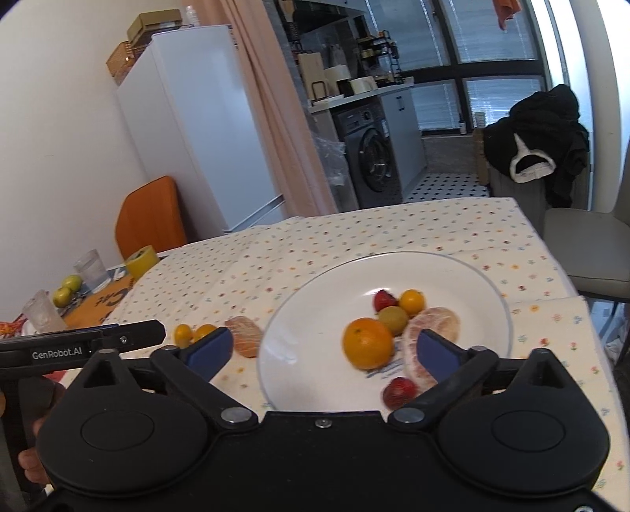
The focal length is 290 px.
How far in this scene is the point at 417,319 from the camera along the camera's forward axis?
0.23m

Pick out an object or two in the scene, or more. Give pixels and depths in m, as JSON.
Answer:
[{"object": "white plate", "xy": [465, 276], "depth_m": 0.243}, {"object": "orange chair", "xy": [148, 217], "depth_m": 1.121}]

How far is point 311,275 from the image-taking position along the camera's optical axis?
0.38m

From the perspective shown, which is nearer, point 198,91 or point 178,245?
point 198,91

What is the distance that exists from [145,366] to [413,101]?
9.196 ft

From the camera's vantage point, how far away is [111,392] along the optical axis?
0.173ft

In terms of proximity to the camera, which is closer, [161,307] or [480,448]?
[480,448]

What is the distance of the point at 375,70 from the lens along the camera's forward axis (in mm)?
2325

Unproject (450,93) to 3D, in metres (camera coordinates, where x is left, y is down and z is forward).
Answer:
(-1.132, -1.500, 2.146)

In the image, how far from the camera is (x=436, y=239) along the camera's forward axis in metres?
0.37

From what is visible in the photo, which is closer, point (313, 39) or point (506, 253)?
point (506, 253)

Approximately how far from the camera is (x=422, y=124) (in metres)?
2.47

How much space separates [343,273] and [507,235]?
22.1 cm

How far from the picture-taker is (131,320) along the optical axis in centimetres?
40.8

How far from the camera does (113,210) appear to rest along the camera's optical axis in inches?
44.90

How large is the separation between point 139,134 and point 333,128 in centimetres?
100.9

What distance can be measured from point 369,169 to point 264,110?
0.86m

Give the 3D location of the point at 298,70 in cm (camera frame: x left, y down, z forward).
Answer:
(14.4, -106.4, 139.5)
